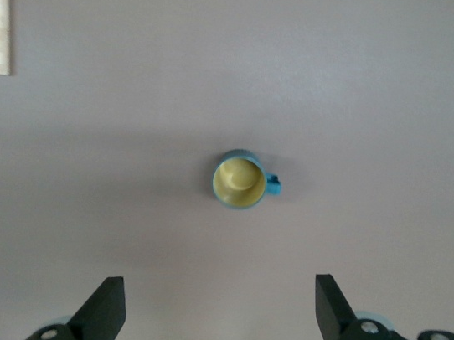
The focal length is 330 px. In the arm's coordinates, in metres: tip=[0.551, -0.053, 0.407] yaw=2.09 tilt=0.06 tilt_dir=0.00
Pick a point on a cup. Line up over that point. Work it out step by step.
Cup: pixel (240, 182)
Going straight down, the gripper lands at: (240, 159)
Offset right in the picture ≈ 0.000 m
Offset up in the picture ≈ -0.045 m
Picture right, in the arm's axes = (cos(yaw), sin(yaw)) = (cos(2.09), sin(2.09)) = (-0.496, 0.868)
Picture up, in the arm's axes = (-sin(yaw), cos(yaw)) = (-0.868, -0.496)
Move = offset right × picture right + offset up × picture up = 0.000 × (-0.496, 0.868) + (-0.045) × (-0.868, -0.496) = (0.039, 0.022) m
Goal = tip + move = (0.551, -0.053) + (0.039, 0.022) = (0.590, -0.031) m
Distance to move = √(0.039² + 0.022²) = 0.045 m
Lined up already (within 0.02 m)? 0.045 ≥ 0.02, so no
